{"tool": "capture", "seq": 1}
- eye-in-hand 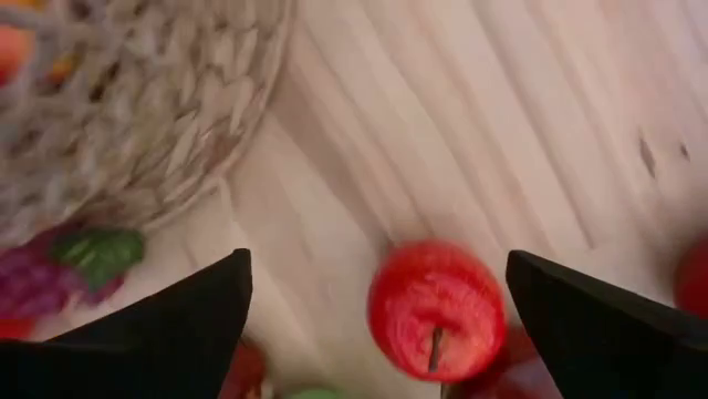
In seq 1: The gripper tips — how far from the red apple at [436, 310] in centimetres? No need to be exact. 9
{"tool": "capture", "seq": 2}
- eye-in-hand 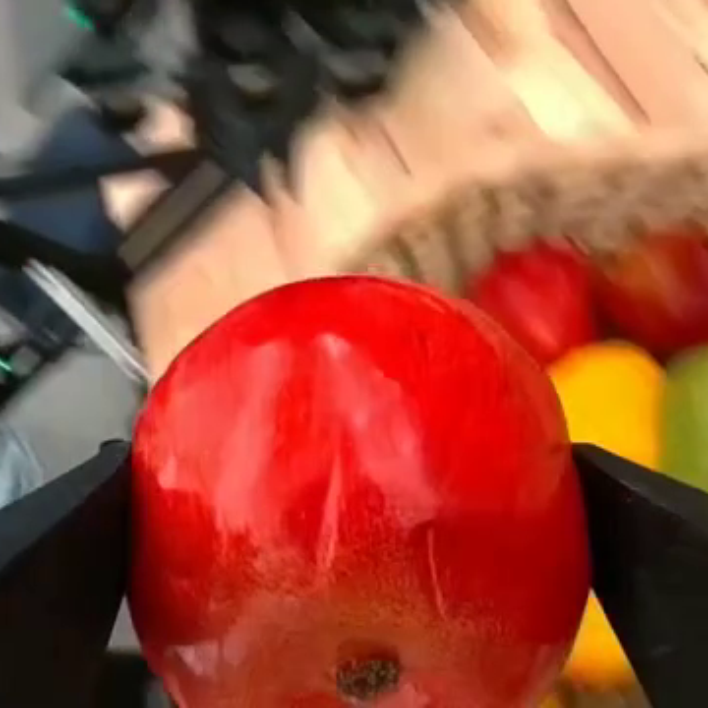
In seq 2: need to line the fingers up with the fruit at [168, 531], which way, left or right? left
